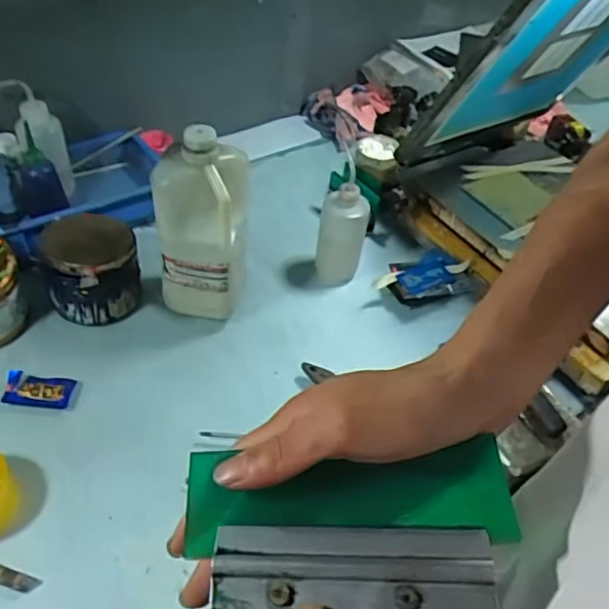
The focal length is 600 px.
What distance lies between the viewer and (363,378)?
290 mm

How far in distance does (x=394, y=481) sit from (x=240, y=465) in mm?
76

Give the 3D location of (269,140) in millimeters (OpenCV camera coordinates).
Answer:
(-85, -393, 1436)

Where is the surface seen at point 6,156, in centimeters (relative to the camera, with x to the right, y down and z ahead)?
(-50.4, -25.1, 101.0)

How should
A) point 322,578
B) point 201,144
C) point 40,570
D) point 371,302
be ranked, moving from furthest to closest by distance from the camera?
point 371,302 > point 201,144 > point 40,570 > point 322,578

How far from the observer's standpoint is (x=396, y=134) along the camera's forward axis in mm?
1125

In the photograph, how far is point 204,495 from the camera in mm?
294

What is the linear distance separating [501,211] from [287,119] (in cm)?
59.9

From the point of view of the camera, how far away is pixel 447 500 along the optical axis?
11.08 inches

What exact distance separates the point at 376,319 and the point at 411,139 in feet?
0.992

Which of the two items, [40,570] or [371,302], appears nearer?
[40,570]

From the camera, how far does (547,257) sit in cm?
32.6

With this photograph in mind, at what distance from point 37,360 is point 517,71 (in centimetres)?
83.0

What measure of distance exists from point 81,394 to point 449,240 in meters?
0.641

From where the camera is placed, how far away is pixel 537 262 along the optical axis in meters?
0.328

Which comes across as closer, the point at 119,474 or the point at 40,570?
the point at 40,570

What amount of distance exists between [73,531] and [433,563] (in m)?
0.567

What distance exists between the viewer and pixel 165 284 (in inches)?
34.67

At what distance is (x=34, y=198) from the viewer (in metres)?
1.024

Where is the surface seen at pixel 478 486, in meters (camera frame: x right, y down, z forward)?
(0.082, 0.086, 0.281)

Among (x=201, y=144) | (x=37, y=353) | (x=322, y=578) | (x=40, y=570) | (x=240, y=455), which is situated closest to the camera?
(x=322, y=578)

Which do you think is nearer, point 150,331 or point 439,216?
point 150,331

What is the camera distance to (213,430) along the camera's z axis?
31.17 inches
